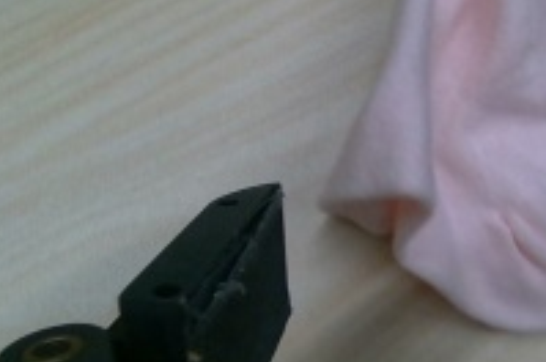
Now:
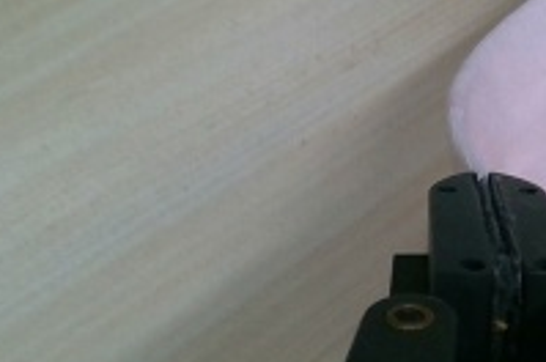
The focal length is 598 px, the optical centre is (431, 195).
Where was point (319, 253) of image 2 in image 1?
out of view
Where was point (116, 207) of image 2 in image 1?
out of view
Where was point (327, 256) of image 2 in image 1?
out of view
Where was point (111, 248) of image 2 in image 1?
out of view
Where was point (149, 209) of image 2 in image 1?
out of view
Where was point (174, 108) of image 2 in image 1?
out of view
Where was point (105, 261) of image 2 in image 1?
out of view
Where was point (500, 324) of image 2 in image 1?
on the gripper
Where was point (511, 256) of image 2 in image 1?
on the gripper
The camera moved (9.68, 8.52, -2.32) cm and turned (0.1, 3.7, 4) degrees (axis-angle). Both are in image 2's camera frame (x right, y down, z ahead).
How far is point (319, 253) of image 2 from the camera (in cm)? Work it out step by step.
Same point in image 1: out of view, so can't triangulate
Depth ~ 16.1 cm
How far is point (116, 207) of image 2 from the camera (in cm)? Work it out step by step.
Same point in image 1: out of view, so can't triangulate
Depth ~ 15.2 cm
